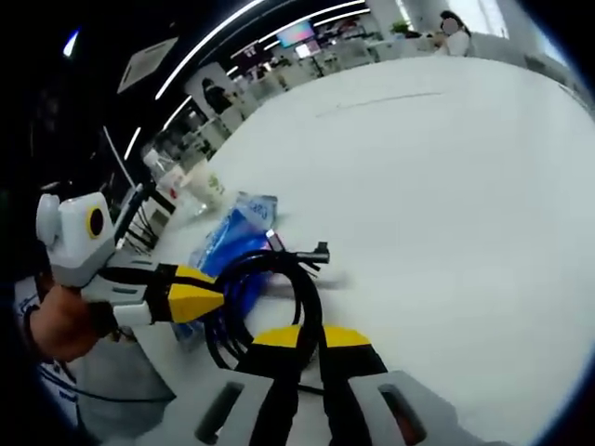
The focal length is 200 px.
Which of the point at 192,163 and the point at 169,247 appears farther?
the point at 192,163

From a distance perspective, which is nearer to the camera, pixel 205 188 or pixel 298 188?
pixel 298 188

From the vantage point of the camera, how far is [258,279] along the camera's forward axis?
0.187 metres

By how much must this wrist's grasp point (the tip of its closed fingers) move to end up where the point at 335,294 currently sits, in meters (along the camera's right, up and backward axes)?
(0.012, 0.005, -0.025)

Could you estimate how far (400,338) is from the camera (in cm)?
10.9

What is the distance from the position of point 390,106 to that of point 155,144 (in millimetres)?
5626

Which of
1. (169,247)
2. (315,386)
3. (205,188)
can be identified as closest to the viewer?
(315,386)

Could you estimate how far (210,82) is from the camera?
2.236 meters

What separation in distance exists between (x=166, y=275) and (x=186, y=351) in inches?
5.24

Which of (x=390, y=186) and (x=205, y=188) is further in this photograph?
(x=205, y=188)

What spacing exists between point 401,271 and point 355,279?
3.7cm

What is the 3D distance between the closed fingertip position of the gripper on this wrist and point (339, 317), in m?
0.021

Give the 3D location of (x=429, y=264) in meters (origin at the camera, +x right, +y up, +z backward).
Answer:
(0.095, -0.025, -0.128)

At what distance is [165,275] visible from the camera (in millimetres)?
134

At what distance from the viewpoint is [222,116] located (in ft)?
8.988

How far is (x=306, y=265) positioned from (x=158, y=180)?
354mm

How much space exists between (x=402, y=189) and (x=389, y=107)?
228mm

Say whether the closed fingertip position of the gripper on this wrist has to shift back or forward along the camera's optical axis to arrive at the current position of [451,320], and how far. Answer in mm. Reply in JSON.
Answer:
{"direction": "back", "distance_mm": 30}

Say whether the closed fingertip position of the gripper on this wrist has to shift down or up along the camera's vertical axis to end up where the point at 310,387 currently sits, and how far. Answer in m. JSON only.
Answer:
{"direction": "down", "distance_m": 0.061}

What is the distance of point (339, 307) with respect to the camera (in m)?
0.145

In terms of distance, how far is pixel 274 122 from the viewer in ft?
1.758

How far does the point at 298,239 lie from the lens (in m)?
0.206

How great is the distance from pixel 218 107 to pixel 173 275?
11.509 ft

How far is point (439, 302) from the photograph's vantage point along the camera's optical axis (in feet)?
0.357

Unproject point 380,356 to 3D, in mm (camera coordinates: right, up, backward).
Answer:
(51, -85, -108)

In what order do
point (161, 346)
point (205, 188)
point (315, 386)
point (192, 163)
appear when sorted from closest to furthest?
point (315, 386) < point (161, 346) < point (205, 188) < point (192, 163)

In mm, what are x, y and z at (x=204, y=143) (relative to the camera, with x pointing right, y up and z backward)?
(-2234, 1955, -3640)
